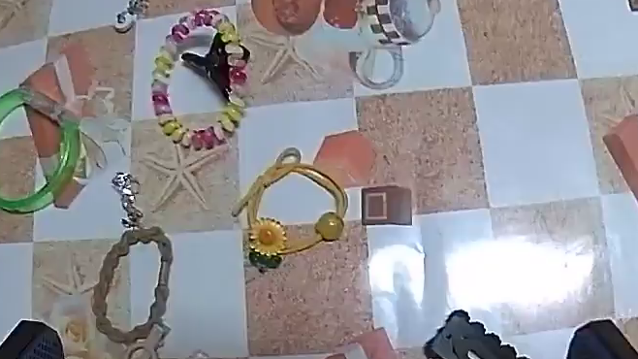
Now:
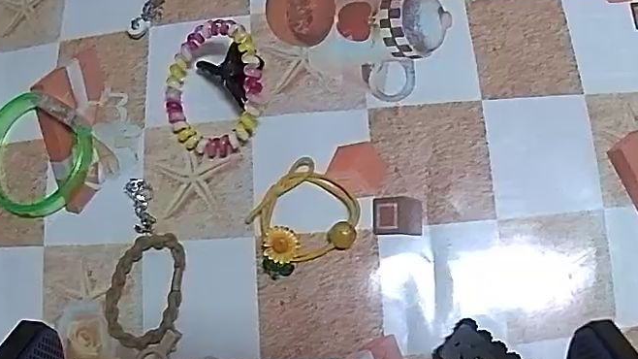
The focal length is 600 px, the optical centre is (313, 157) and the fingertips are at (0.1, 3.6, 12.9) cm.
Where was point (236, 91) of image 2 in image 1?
[220, 82]
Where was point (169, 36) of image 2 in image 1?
[155, 29]
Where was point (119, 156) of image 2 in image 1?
[107, 150]
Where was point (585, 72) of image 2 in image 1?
[579, 56]
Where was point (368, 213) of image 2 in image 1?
[357, 204]
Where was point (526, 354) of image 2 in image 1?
[522, 346]
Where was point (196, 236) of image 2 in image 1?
[183, 229]
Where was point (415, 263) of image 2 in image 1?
[405, 254]
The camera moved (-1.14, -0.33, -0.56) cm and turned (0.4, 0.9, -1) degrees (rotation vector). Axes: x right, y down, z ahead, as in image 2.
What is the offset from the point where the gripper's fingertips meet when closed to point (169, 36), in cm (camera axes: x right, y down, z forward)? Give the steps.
Same point in image 1: (155, 29)
Lens distortion: small
With the camera's turn undone = (155, 29) rotated by (-0.4, -0.9, 1) degrees = (147, 30)
Parallax in x = 147 - 169 = -22 px
Pixels from centre = 147 - 313 = -166 px
Depth = (focal length * move right - pixels from centre * move ahead) / parallax = (600 * (-1.14) - (-166) * (-0.56)) / (-22) = (-684 - 92.96) / (-22) = -776.96 / (-22) = 35.3 cm
Right of the camera ≈ -8.8 cm
Down from the camera ≈ -7.4 cm
From the fingertips = (right, down, depth) - fingertips = (-8.8, -7.4, 35.3) - (0.1, 3.6, 12.9) = (-8.9, -11.0, 22.4) cm
Would the fingertips close on that exact spot? no
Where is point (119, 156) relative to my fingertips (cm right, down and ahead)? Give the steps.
Same point in image 1: (107, 150)
Lens distortion: too large to triangulate
Depth ≈ 33.2 cm
Right of the camera ≈ -11.1 cm
Down from the camera ≈ -0.1 cm
From the fingertips = (right, down, depth) - fingertips = (-11.1, -0.1, 33.2) - (0.1, 3.6, 12.9) = (-11.2, -3.7, 20.3) cm
Would the fingertips close on that exact spot? no
